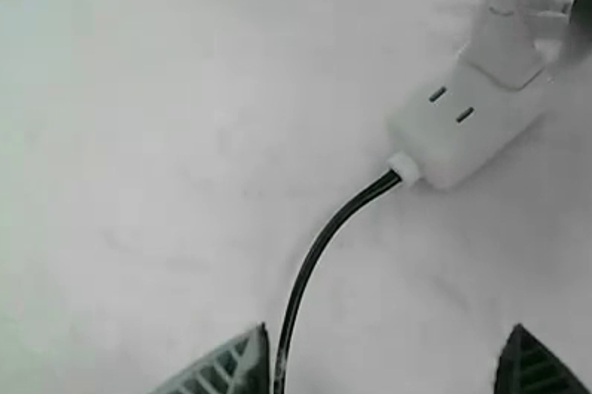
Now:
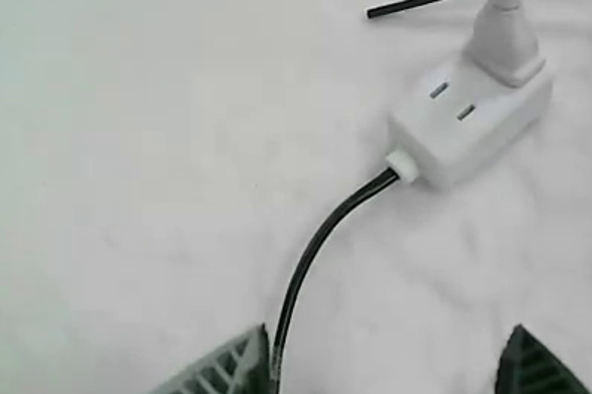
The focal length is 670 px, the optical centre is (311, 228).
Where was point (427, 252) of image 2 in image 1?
[427, 253]
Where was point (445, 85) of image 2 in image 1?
[443, 89]
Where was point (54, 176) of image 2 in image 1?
[57, 180]
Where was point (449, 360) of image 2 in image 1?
[450, 361]
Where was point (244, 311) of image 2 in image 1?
[245, 313]
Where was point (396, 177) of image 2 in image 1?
[398, 179]
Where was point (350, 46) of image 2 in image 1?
[350, 51]
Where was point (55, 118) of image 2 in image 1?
[59, 123]
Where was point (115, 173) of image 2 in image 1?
[118, 177]
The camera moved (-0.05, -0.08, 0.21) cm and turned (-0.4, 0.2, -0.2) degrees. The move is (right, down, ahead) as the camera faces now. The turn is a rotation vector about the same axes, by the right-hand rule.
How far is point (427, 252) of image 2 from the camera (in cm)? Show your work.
Same point in image 1: (427, 253)
Lens distortion: small
Corrected for the turn = (427, 253) rotated by (0.4, -0.2, 0.2) degrees = (424, 249)
Disparity in x = 424 - 427 = -3 px, too small to triangulate
Depth: about 20.4 cm
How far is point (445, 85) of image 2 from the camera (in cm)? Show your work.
Same point in image 1: (443, 89)
Lens distortion: small
Corrected for the turn = (443, 89) rotated by (0.4, -0.2, 0.2) degrees = (441, 85)
Disparity in x = 441 - 445 = -4 px, too small to triangulate
Depth: about 20.8 cm
